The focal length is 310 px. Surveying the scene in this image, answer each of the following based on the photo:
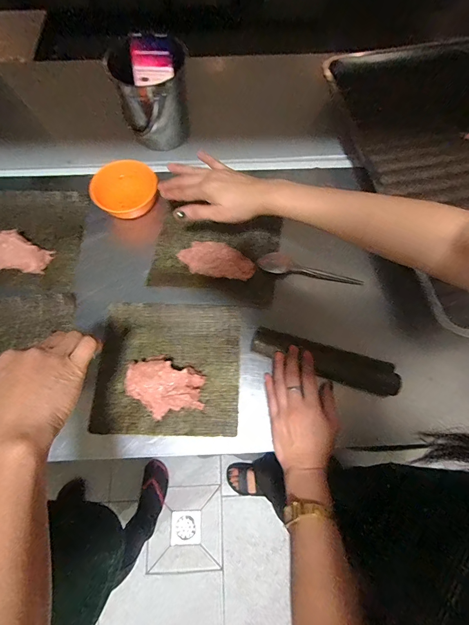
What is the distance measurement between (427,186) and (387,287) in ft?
0.664

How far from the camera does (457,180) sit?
1.788 feet

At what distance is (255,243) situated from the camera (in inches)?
20.95

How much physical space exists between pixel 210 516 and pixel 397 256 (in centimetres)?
110.5

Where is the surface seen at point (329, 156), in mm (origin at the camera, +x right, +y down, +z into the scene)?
(182, -299, 601)

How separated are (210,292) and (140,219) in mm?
184

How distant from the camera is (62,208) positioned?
54.0 centimetres

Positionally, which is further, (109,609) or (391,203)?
(109,609)

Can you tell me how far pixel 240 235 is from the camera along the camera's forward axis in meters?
0.534

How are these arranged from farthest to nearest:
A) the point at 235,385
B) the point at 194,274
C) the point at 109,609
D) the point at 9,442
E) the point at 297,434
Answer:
the point at 109,609, the point at 194,274, the point at 235,385, the point at 297,434, the point at 9,442

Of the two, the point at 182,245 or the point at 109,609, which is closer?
the point at 182,245

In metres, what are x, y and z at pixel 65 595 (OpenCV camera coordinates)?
(-0.272, 0.455, 0.505)

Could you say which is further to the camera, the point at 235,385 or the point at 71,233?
the point at 71,233

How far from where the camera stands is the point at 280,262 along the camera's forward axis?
508mm

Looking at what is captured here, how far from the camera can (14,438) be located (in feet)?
0.788

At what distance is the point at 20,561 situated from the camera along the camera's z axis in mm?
199

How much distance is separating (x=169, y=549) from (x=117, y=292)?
0.998 m

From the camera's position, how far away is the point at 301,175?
0.582 m

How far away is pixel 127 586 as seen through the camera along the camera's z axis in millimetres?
998

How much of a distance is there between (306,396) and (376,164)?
42.4 cm

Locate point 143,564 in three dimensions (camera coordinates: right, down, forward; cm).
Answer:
(-29.7, 82.3, 102.6)

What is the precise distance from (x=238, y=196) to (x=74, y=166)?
390 mm

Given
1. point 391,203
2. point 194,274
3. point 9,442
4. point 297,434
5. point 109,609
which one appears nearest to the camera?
point 9,442
